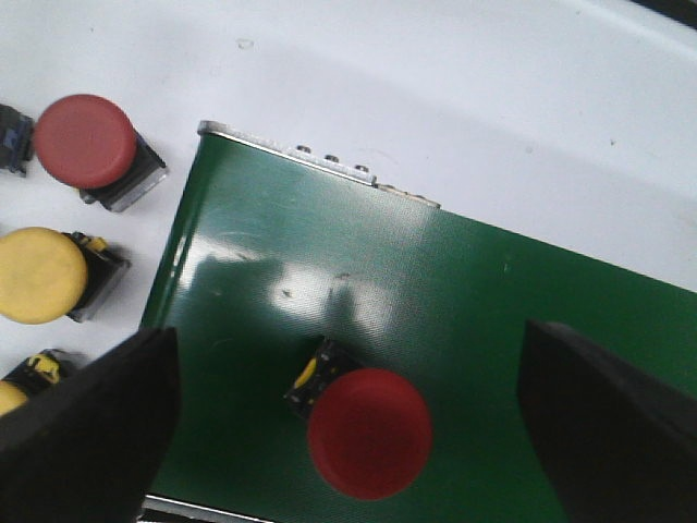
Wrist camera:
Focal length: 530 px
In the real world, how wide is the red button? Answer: About 3.9 centimetres
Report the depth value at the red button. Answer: About 16.3 centimetres
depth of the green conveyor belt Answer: About 24.4 centimetres
